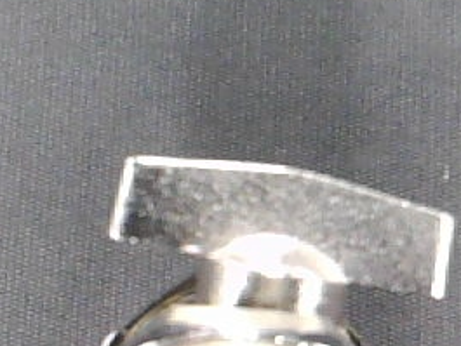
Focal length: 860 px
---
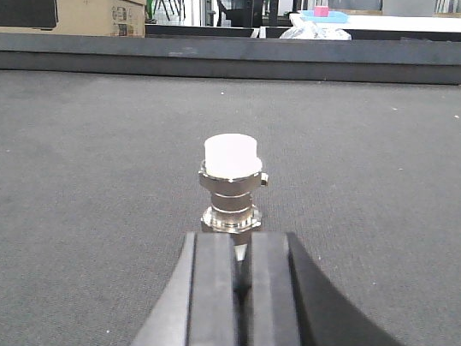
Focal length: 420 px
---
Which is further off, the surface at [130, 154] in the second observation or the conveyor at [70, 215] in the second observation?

surface at [130, 154] in the second observation

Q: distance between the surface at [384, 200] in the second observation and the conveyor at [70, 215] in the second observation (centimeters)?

31.4

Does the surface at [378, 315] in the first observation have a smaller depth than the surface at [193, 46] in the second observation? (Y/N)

Y.

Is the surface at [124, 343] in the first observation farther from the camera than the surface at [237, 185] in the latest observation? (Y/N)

N.

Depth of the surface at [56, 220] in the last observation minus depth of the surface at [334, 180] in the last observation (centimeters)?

-6.7

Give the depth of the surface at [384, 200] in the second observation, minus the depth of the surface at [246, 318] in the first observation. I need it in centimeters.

32.8

